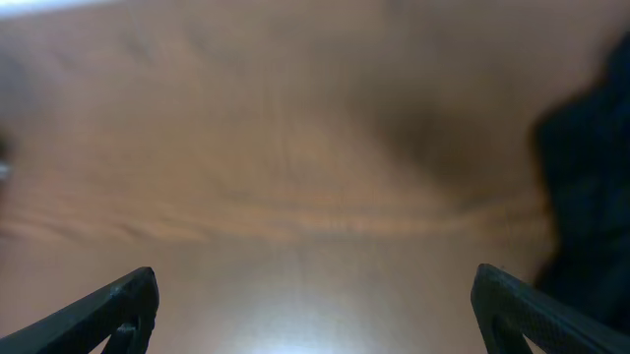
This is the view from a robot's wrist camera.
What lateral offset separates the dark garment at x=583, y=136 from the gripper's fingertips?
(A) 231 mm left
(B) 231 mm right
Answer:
B
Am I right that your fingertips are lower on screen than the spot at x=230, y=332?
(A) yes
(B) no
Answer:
B
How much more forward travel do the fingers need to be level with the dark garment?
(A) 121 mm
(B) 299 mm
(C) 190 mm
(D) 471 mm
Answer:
C
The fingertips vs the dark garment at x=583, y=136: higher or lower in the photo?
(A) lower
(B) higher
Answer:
A
